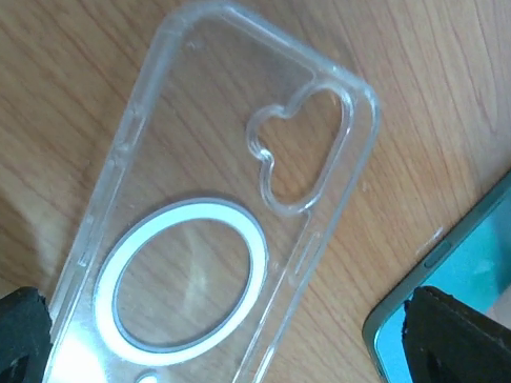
Q: gap between jaw tips and the case? Answer in cm. Leave out the unit.
A: 3.7
Q: Estimate the camera's range to the phone. Answer in cm. Leave out the unit.
A: 20.8
Q: Please say if the phone is on the left or right of the tool.
A: right
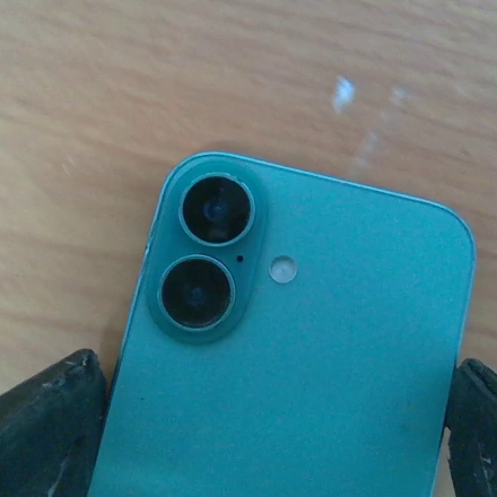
Q: gap between jaw tips and the phone? Answer in cm. Leave out the unit.
A: 1.3
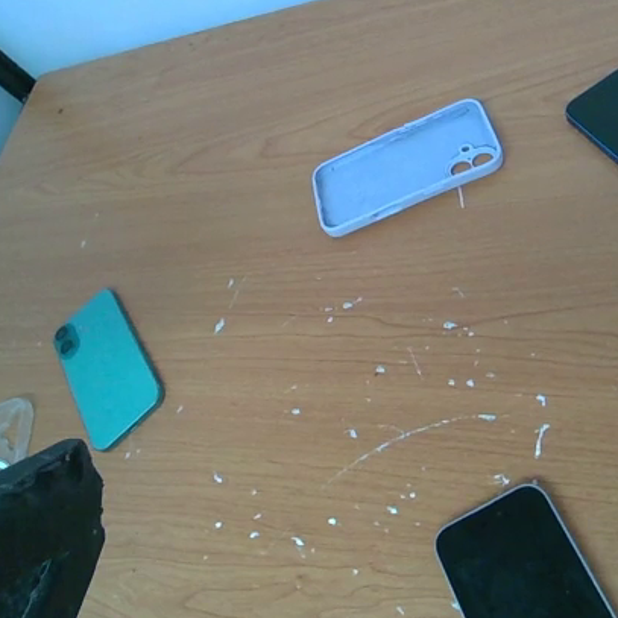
Q: gap between jaw tips and the phone case @ (447, 149)? Answer in cm. Leave out the unit.
A: 40.1
